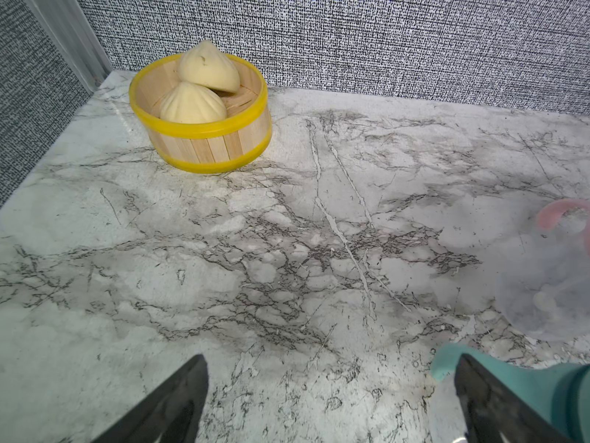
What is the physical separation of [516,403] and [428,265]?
223 mm

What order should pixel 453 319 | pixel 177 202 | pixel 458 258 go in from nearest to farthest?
pixel 453 319
pixel 458 258
pixel 177 202

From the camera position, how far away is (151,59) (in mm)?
458

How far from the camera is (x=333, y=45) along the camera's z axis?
41.4cm

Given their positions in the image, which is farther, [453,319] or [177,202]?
[177,202]

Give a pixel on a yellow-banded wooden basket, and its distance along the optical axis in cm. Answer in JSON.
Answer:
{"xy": [209, 147], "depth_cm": 30.1}

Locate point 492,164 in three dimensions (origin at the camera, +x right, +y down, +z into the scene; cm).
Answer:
(30.0, -8.1, 34.1)

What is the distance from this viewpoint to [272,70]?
1.472 ft

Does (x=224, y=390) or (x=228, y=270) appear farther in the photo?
(x=228, y=270)

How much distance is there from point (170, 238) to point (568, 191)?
0.538 metres

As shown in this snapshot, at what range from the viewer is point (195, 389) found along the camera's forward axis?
88 millimetres

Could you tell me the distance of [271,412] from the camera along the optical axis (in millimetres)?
199

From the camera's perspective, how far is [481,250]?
0.269m

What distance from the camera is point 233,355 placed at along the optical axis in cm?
22.1

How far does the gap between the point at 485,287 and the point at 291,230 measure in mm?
223

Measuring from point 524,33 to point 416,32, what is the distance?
18.2cm

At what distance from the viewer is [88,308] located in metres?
0.244

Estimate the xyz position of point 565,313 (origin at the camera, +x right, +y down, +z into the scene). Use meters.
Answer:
(0.228, 0.073, 0.179)
